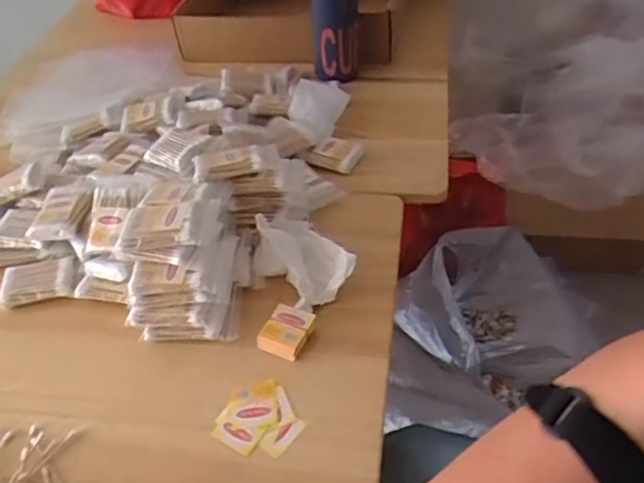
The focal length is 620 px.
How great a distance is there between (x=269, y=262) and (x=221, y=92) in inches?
14.64

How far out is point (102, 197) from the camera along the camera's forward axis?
66.1 centimetres

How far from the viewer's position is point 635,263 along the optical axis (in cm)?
116.3

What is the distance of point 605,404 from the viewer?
32.7 centimetres

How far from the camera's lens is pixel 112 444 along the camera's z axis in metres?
0.53

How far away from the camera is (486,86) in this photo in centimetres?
107.7

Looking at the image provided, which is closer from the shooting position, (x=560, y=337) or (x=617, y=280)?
(x=560, y=337)

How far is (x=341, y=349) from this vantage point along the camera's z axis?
585mm

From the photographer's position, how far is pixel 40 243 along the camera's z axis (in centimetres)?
67.8

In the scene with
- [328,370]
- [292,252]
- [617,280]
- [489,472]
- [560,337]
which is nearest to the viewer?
[489,472]

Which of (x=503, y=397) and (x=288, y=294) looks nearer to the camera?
(x=288, y=294)

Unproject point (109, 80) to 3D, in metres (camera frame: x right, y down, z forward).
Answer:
(-0.350, -0.264, 0.996)

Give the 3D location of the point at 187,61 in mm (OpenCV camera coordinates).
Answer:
(-237, -318, 1072)

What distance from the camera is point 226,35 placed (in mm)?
990

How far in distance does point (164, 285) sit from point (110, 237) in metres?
0.12

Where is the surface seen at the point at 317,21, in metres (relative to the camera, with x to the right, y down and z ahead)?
(-0.007, -0.330, 0.915)

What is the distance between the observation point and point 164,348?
59.6cm

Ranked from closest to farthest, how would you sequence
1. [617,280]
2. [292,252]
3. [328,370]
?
[328,370] → [292,252] → [617,280]

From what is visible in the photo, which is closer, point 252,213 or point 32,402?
point 32,402

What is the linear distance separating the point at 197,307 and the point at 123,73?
0.56m

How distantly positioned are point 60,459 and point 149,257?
188mm

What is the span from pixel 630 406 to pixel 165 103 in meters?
0.69

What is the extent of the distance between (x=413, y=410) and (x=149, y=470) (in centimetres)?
45.4
